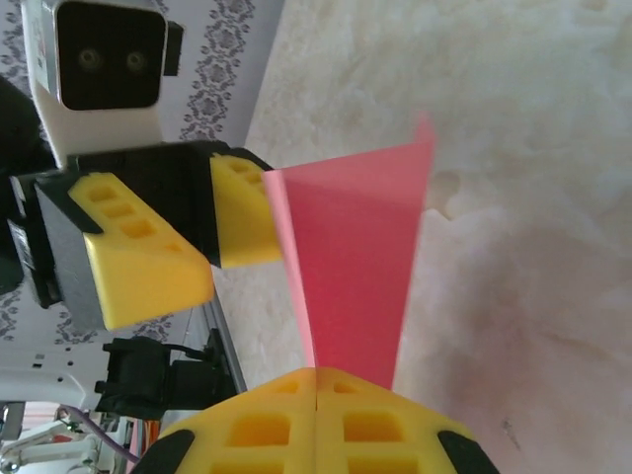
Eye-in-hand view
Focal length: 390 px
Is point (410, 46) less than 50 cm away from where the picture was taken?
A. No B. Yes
B

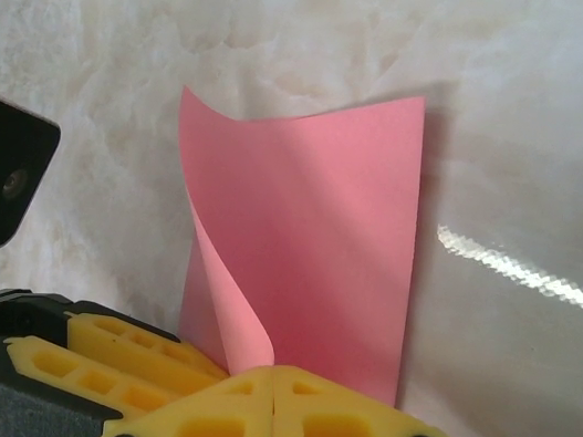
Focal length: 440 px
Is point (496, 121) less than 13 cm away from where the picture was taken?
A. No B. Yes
B

